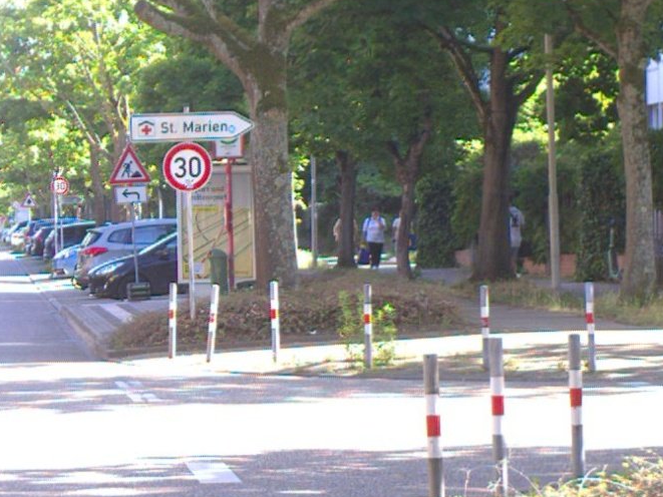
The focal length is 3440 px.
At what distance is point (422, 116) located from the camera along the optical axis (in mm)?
68000

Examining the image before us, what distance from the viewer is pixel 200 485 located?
783 inches

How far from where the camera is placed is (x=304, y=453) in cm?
2219

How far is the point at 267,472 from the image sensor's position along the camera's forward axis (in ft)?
68.6

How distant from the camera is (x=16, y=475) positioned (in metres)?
20.7

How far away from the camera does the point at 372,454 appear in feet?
72.9

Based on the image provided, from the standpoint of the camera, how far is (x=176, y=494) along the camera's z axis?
1930 cm

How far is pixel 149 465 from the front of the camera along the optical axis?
21411mm

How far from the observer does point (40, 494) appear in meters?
19.2
